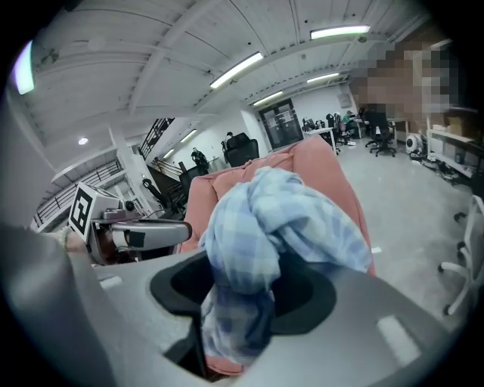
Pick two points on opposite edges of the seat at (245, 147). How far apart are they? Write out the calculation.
Physical size ≈ 54.3 cm
Opposite edges: (225, 156), (257, 142)
Apparent size = sqrt((257 - 225)^2 + (156 - 142)^2) = 35 px
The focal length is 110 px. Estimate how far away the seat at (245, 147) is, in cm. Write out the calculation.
Depth = focal length * physical size / apparent size = 110 * 54.3 / 35 = 170.7 cm
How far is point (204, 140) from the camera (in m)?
5.136
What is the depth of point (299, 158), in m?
0.381
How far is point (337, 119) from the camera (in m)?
2.733
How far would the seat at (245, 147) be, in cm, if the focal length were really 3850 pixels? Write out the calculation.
Depth = focal length * physical size / apparent size = 3850 * 54.3 / 35 = 5973.0 cm
